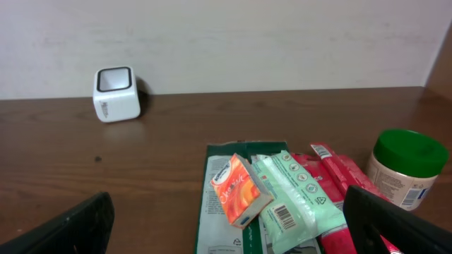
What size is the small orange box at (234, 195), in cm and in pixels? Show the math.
Real size: about 5.4 cm
Endpoints: (222, 208), (256, 174)
Size in the image = sqrt((256 - 222)^2 + (208 - 174)^2) = 48 px
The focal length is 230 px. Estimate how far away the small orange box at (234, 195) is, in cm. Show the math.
Distance from the camera = focal length * real size / size in the image = 230 * 5.4 / 48 = 25.9 cm
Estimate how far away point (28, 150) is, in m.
0.414
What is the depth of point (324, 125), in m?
0.457
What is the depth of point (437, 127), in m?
0.440
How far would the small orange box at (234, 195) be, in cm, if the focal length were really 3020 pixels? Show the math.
Distance from the camera = focal length * real size / size in the image = 3020 * 5.4 / 48 = 339.8 cm
